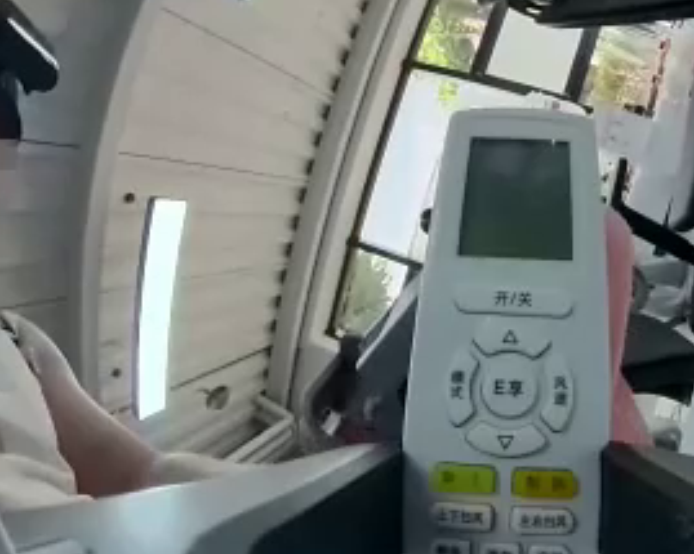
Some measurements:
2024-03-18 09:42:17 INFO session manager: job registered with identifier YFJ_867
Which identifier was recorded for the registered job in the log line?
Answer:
The recorded identifier is YFJ_867.
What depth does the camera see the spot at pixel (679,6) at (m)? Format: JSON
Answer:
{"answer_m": 0.32}
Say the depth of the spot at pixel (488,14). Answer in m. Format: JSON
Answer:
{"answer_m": 2.84}
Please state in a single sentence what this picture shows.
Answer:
The picture shows an air-conditioner-style remote control close to the camera, in an indoor setting with windows in the background.
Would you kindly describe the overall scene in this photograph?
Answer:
A pale handheld controller with a small screen and buttons labelled in Chinese is shown upright between the dark jaws of a gripper. Behind it are a light panelled surface with a bright elongated strip, dark-framed windows and part of a person's arm. Greenery is visible through the windows, and the view appears tilted.
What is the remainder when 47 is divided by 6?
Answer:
The remainder is 5.
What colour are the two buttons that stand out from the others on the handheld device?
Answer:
The two buttons are yellowish, one of them slightly greener than the other.
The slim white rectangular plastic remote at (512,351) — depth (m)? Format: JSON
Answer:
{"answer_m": 0.09}
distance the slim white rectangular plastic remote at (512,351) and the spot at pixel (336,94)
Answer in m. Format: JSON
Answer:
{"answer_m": 3.50}
